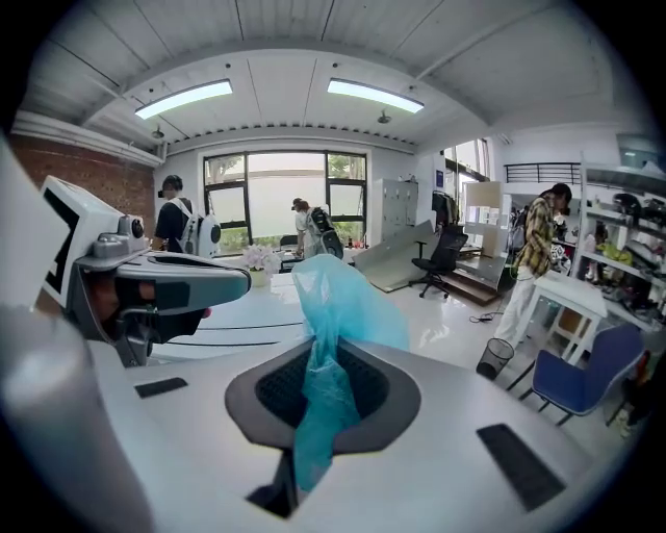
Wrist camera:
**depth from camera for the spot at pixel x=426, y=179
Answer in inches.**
133 inches.

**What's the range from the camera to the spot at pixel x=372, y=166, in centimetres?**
Depth: 303 centimetres.

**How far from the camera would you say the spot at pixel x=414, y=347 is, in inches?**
Close to 47 inches.

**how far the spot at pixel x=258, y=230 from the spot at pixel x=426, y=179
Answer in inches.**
Roughly 165 inches.

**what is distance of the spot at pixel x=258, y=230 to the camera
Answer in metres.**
3.12 metres from the camera.

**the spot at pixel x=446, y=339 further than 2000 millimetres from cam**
No.

